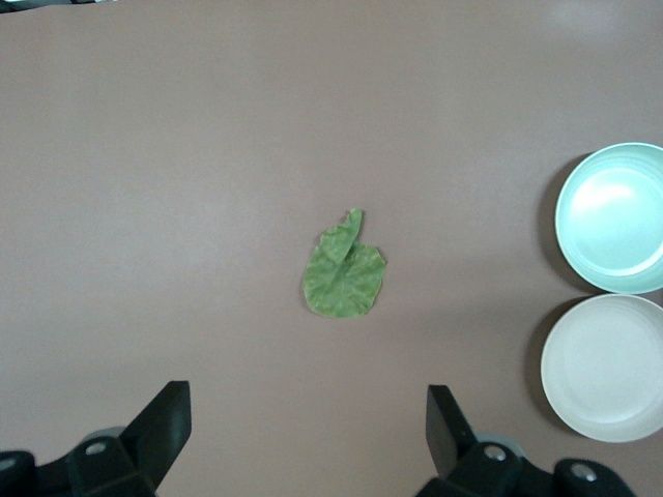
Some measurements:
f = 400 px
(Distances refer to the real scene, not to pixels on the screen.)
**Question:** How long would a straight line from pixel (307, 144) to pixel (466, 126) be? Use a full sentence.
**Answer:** The distance from pixel (307, 144) to pixel (466, 126) is 21.8 centimetres.

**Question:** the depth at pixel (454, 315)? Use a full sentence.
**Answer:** From the viewpoint of this photo, pixel (454, 315) is 54.9 centimetres away.

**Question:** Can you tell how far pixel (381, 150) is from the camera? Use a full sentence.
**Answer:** Pixel (381, 150) is at a depth of 54.5 centimetres.

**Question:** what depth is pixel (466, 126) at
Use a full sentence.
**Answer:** Seen from the camera, pixel (466, 126) lies at a depth of 54.4 centimetres.

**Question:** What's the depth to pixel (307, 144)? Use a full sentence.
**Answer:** From the viewpoint of this photo, pixel (307, 144) is 54.5 centimetres away.

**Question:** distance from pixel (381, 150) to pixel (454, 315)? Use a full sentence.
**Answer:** The distance separating pixel (381, 150) and pixel (454, 315) is roughly 24.6 centimetres.

